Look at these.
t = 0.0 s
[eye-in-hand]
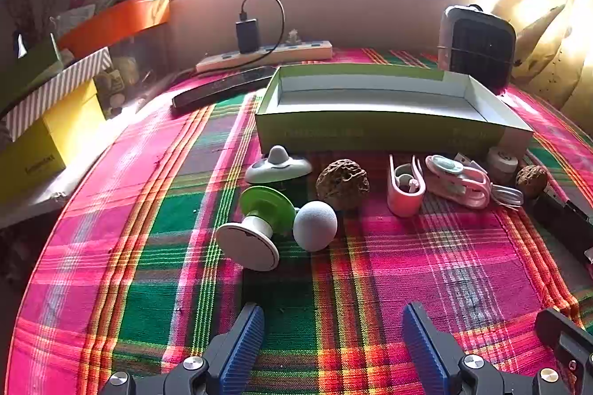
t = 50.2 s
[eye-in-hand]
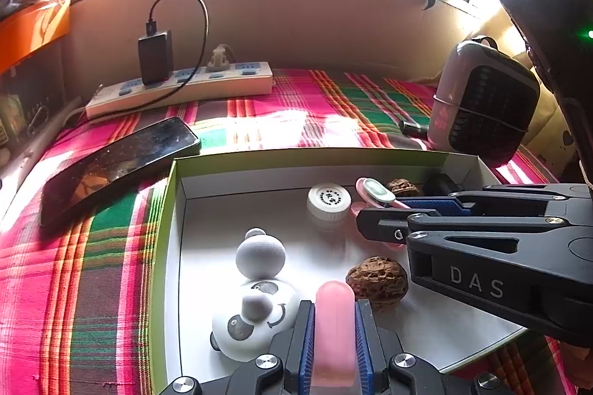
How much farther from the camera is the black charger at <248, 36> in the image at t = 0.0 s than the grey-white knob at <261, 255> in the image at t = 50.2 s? 10.0 inches
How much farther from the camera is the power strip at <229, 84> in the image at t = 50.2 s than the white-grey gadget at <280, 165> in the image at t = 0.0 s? 4.4 inches
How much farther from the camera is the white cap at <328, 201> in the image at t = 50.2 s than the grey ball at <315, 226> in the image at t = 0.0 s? 1.0 inches
